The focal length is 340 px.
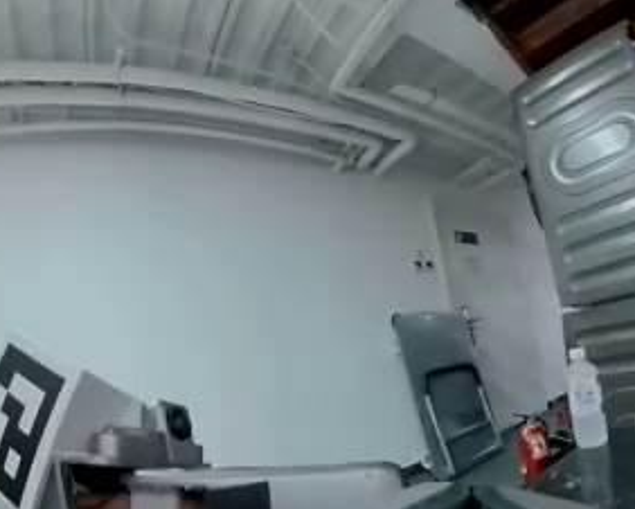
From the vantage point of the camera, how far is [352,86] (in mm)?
2051

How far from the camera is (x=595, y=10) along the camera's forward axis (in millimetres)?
1115

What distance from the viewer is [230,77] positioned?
223.6 cm

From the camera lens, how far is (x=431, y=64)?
2.082 metres

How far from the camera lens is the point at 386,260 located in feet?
8.084

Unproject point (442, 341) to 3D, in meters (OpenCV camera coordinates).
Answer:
(0.808, 0.579, 2.137)

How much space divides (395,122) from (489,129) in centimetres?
69.0

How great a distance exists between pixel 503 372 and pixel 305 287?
177.4 centimetres

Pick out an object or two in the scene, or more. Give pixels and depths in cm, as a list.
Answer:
- bottle (591, 399): 44.2 cm

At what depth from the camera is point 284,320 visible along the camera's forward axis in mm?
2083

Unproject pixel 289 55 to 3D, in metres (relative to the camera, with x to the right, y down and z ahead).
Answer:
(-0.238, -1.185, 2.089)

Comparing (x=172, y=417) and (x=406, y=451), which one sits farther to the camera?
(x=406, y=451)

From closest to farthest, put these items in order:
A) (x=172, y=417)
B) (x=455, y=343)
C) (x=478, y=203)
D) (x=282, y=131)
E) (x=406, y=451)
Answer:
(x=172, y=417) → (x=406, y=451) → (x=455, y=343) → (x=282, y=131) → (x=478, y=203)

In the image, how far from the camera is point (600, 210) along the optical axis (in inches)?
29.23

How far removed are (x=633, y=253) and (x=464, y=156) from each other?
2.454 metres

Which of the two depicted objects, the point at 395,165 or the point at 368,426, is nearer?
the point at 368,426

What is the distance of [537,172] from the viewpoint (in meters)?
0.961

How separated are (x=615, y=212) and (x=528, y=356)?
95.16 inches
